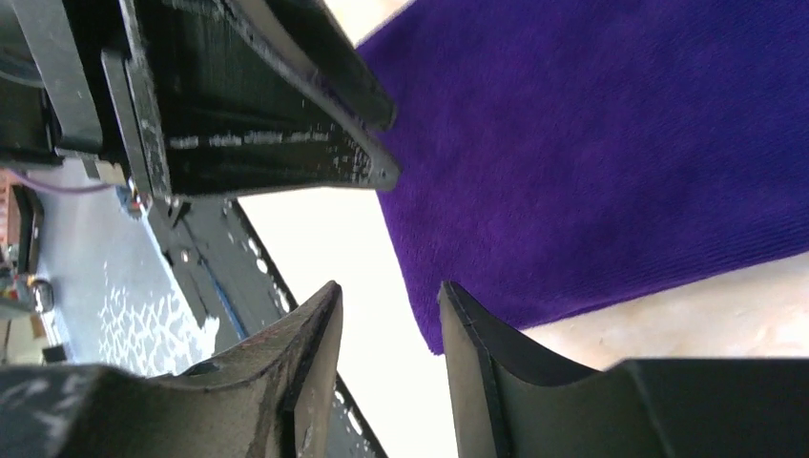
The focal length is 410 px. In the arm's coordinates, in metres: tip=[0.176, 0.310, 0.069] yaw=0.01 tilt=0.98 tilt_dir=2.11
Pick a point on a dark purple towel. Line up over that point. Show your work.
Dark purple towel: at (596, 140)
Going straight down, the gripper lands at: (455, 272)
Gap right in the picture ≈ 0.057 m
Gap up in the picture ≈ 0.053 m
Picture right, in the arm's axes = (cos(yaw), sin(yaw)) = (cos(0.01), sin(0.01)) = (1.000, 0.010)
Picture up, in the arm's axes = (-sin(yaw), cos(yaw)) = (-0.010, 1.000)
Move = gap right * picture right + gap up * picture up = 0.057 * (1.000, 0.010) + 0.053 * (-0.010, 1.000) = (0.056, 0.054) m
New position = tip + move = (0.176, 0.310) + (0.056, 0.054) = (0.232, 0.364) m
Length of the move = sqrt(0.056^2 + 0.054^2) = 0.078 m
Lined up already (within 0.02 m)? 0.078 >= 0.02, so no
